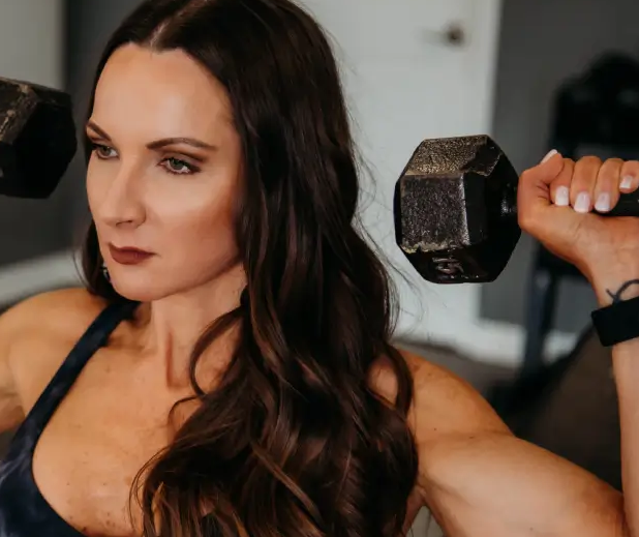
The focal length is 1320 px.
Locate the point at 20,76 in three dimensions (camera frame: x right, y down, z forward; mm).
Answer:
(-1096, -705, 4800)

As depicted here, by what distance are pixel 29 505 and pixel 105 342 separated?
0.65ft

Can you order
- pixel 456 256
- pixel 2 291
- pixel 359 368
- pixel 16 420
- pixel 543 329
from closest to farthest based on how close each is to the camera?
pixel 456 256 < pixel 359 368 < pixel 16 420 < pixel 543 329 < pixel 2 291

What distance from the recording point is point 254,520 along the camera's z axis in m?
1.06

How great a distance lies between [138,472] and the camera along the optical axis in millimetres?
1148

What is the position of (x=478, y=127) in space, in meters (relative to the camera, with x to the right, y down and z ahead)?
(0.52, -0.46, 4.39)

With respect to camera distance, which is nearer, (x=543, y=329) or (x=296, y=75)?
(x=296, y=75)

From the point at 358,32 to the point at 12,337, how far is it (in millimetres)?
3344

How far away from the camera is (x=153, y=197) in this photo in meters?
1.05

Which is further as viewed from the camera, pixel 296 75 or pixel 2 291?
pixel 2 291

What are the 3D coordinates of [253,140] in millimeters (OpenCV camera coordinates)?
(-53, -103, 1057)

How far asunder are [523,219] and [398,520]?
311mm

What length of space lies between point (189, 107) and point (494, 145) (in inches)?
9.4

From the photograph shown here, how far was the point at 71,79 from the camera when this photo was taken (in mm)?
5093

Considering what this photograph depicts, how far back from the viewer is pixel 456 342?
462 cm

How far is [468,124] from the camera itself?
440 centimetres

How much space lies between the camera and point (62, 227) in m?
5.23

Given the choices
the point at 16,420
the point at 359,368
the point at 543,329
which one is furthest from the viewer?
the point at 543,329

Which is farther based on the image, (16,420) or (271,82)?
(16,420)

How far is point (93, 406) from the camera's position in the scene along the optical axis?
48.3 inches

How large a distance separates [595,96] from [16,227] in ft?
7.28

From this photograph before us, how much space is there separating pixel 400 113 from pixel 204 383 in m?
3.36

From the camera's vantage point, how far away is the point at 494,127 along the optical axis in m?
4.49
